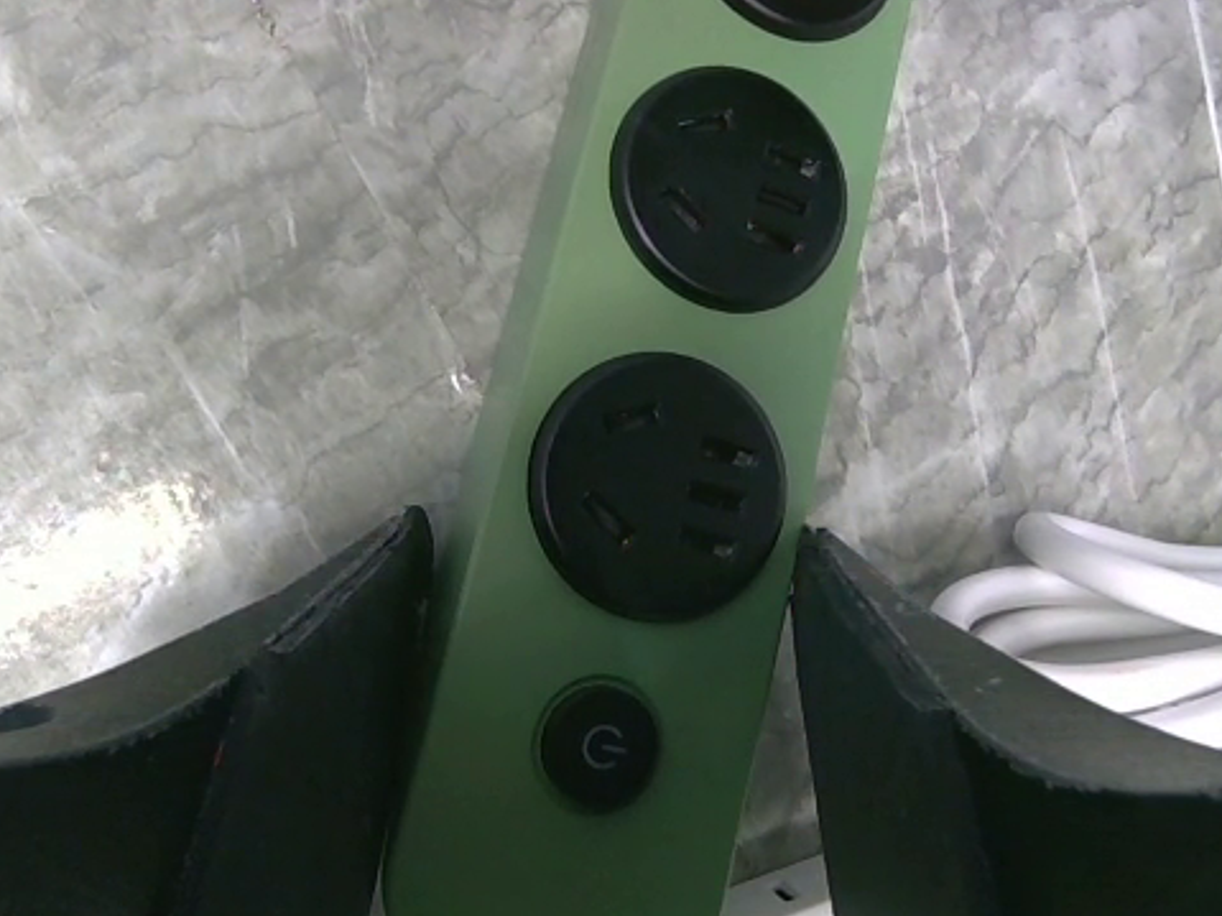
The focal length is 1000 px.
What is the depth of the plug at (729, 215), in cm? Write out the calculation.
Physical size ≈ 3.5 cm
Endpoints: (729, 70), (729, 310)
Size in pixels = 310 - 70 = 240 px
Distance = focal length × physical size / size in pixels = 1000 × 3.5 / 240 = 14.6 cm
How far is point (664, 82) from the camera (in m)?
0.138
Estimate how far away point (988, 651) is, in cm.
9.5
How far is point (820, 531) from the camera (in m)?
0.139
